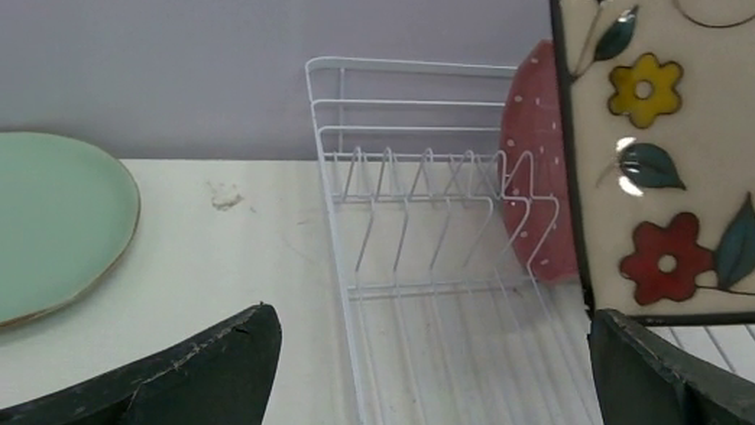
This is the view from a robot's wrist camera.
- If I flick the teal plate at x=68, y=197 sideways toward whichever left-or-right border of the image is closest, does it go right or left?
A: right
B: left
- B
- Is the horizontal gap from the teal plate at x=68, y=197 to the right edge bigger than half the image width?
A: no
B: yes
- B
